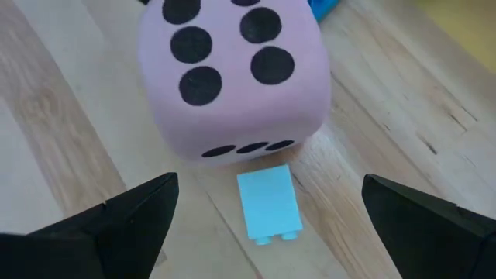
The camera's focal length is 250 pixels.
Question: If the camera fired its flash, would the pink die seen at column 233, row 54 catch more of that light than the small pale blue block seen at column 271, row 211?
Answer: Yes

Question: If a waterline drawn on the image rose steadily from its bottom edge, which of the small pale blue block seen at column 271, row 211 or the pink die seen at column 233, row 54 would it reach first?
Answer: The small pale blue block

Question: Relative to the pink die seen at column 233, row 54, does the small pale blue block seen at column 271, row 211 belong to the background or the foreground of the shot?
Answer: The background

